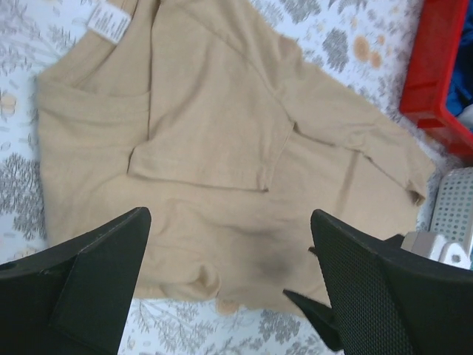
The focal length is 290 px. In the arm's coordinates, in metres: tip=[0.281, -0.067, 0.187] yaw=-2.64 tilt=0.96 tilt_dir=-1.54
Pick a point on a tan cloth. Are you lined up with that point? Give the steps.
Tan cloth: pixel (201, 121)
Where the gripper would land if lowered vertically: (138, 188)
Gap right in the picture ≈ 0.070 m
Gap up in the picture ≈ 0.072 m
Picture right, in the arm's axes = (cos(yaw), sin(yaw)) = (cos(-2.64), sin(-2.64)) = (-0.877, -0.481)
Picture up, in the arm's axes = (-sin(yaw), cos(yaw)) = (0.481, -0.877)
Move = gap right * picture right + gap up * picture up = 0.070 * (-0.877, -0.481) + 0.072 * (0.481, -0.877) = (-0.027, -0.097) m
Target = tip + move = (0.281, -0.067) + (-0.027, -0.097) = (0.254, -0.164) m
Distance to move = sqrt((-0.027)^2 + (-0.097)^2) = 0.101 m
Lined up (within 0.02 m)? 0.101 >= 0.02, so no
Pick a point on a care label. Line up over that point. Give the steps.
Care label: pixel (109, 21)
Where the gripper would land if lowered vertically: (138, 188)
Gap right in the picture ≈ -0.026 m
Gap up in the picture ≈ 0.158 m
Picture right, in the arm's axes = (cos(yaw), sin(yaw)) = (cos(-2.64), sin(-2.64)) = (-0.877, -0.481)
Picture up, in the arm's axes = (-sin(yaw), cos(yaw)) = (0.481, -0.877)
Move = gap right * picture right + gap up * picture up = -0.026 * (-0.877, -0.481) + 0.158 * (0.481, -0.877) = (0.099, -0.126) m
Target = tip + move = (0.281, -0.067) + (0.099, -0.126) = (0.380, -0.193) m
Distance to move = sqrt(0.099^2 + (-0.126)^2) = 0.160 m
Lined up to begin with (within 0.02 m)? 0.160 >= 0.02, so no
